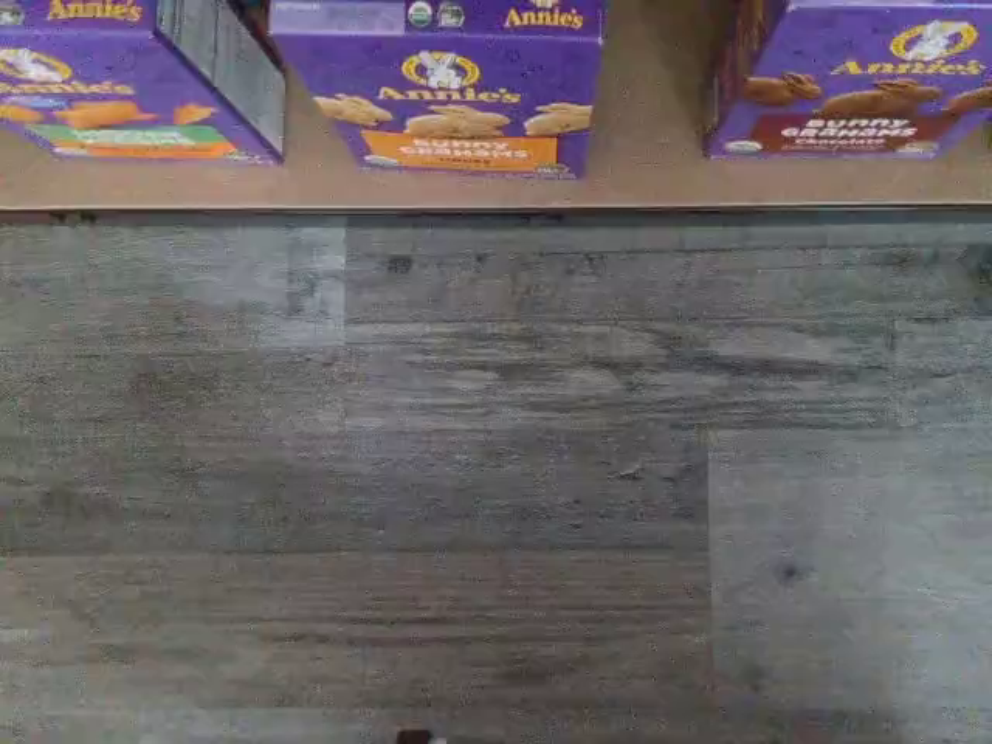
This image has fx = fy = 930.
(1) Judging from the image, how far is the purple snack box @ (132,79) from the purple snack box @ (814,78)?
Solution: 32.0 cm
